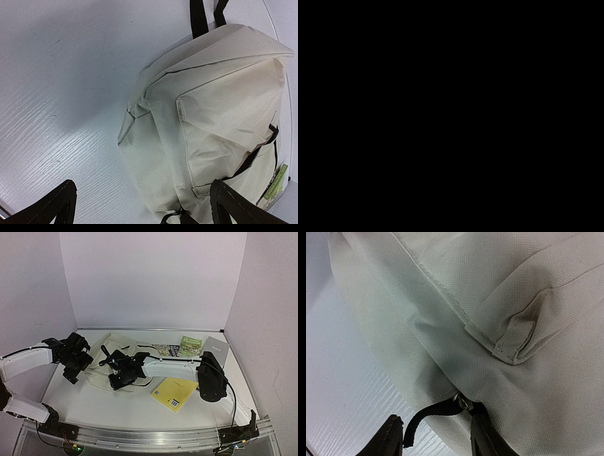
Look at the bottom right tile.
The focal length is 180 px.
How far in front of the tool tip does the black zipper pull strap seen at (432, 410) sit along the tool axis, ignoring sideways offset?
The black zipper pull strap seen at (432, 410) is 16 mm ahead.
